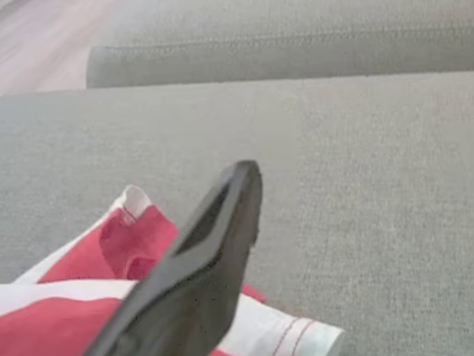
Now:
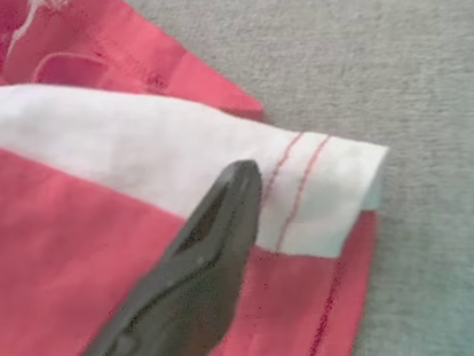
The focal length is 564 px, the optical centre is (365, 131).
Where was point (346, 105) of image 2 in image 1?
[305, 298]
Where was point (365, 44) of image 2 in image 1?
[318, 262]
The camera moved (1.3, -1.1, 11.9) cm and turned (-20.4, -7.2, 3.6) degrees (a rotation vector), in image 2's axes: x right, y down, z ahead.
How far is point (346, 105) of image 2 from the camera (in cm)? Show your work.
Match in image 1: (305, 298)
Lens distortion: small
Corrected for the turn = (305, 298) rotated by (20.4, 7.2, -3.6) degrees = (382, 93)
Disparity in x = 382 − 346 = 36 px
Pixels from centre = 382 − 365 = 17 px
Depth = (focal length × move right − pixels from centre × move ahead) ÷ disparity = (564 × 1.3 − 17 × 11.9) ÷ 36 = (733.2 − 202.3) ÷ 36 = 530.9 ÷ 36 = 14.7 cm
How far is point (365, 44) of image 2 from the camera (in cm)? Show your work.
Match in image 1: (318, 262)
Lens distortion: small
Corrected for the turn = (318, 262) rotated by (20.4, 7.2, -3.6) degrees = (392, 59)
Disparity in x = 392 − 365 = 27 px
Pixels from centre = 392 − 365 = 27 px
Depth = (focal length × move right − pixels from centre × move ahead) ÷ disparity = (564 × 1.3 − 27 × 11.9) ÷ 27 = (733.2 − 321.3) ÷ 27 = 411.9 ÷ 27 = 15.3 cm
